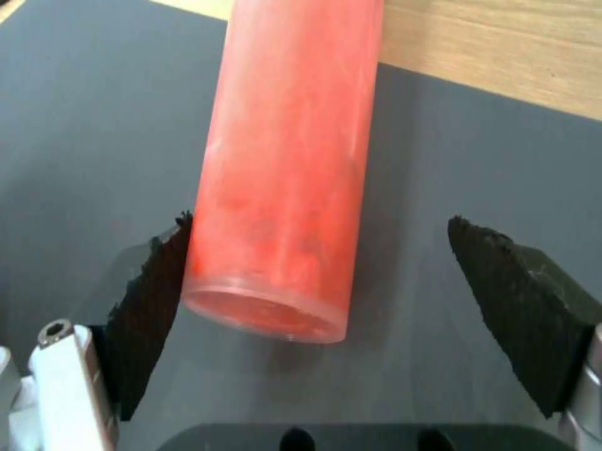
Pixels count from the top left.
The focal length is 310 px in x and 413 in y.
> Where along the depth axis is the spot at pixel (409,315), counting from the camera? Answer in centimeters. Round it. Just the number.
12
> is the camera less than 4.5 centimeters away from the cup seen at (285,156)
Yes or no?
No.
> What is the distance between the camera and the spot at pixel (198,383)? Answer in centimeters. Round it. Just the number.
12
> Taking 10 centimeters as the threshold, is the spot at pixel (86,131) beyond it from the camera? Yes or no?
Yes.
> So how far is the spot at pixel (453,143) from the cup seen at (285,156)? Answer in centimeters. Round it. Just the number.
9
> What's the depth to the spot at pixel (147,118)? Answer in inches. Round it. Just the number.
7
